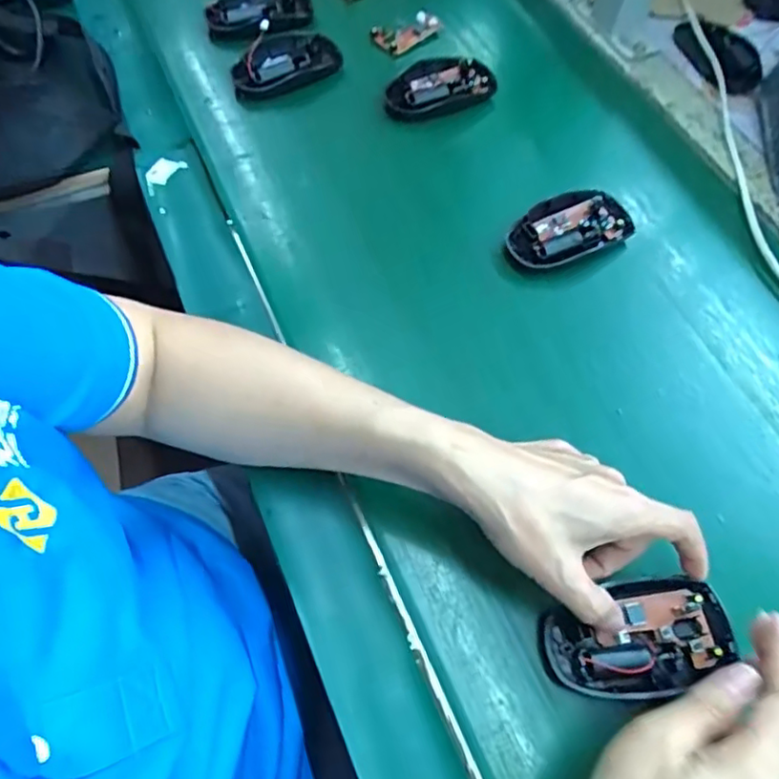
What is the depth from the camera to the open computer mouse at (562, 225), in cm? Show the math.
Opposite edges: (506, 253), (623, 207)
Actual span across the line of sight: about 9.9 cm
Apparent span = sqrt((623 - 506)^2 + (253 - 207)^2) = 126 px
Focal length: about 600 px
Distance from the camera = focal length * actual span / apparent span = 600 * 9.9 / 126 = 47.1 cm
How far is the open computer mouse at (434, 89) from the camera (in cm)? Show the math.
Opposite edges: (384, 102), (495, 77)
Actual span across the line of sight: about 10.3 cm
Apparent span = sqrt((495 - 384)^2 + (102 - 77)^2) = 114 px
Distance from the camera = focal length * actual span / apparent span = 600 * 10.3 / 114 = 54.2 cm
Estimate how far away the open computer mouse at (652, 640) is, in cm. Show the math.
Opposite edges: (540, 654), (731, 629)
Actual span across the line of sight: about 10.7 cm
Apparent span = sqrt((731 - 540)^2 + (654 - 629)^2) = 193 px
Distance from the camera = focal length * actual span / apparent span = 600 * 10.7 / 193 = 33.3 cm
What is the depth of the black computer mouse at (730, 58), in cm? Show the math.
Opposite edges: (674, 27), (759, 83)
Actual span across the line of sight: about 9.7 cm
Apparent span = sqrt((759 - 674)^2 + (83 - 27)^2) = 102 px
Distance from the camera = focal length * actual span / apparent span = 600 * 9.7 / 102 = 57.1 cm
